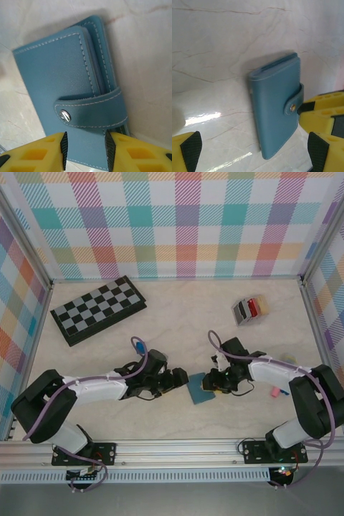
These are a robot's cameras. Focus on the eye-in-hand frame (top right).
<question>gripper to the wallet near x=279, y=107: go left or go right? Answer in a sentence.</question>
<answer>Horizontally, the wallet near x=279, y=107 is offset from the gripper to the right.</answer>
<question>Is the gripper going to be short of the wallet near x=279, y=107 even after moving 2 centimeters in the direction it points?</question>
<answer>Yes.</answer>
